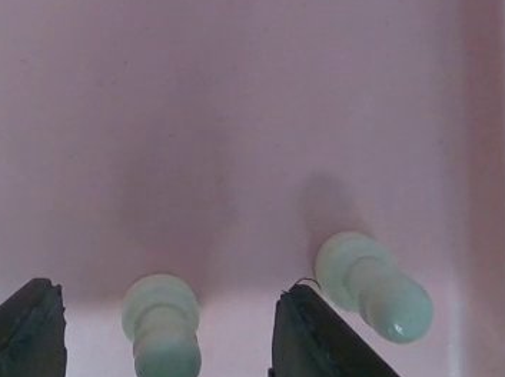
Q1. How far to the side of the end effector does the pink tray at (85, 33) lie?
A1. 1.9 centimetres to the left

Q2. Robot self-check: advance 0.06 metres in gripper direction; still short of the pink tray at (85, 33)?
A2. no

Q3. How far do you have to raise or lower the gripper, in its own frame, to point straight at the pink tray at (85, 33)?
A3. 3.7 centimetres up

